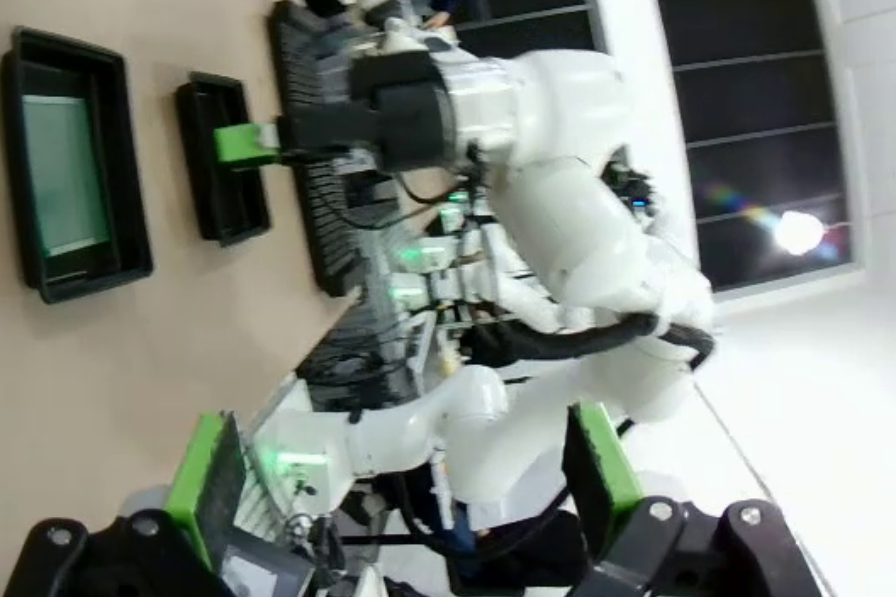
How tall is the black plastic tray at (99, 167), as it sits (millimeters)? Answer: around 29 mm
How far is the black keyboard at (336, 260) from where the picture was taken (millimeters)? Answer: around 1022 mm
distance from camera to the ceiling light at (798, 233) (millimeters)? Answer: around 3861 mm
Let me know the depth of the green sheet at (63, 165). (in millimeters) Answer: around 418 mm
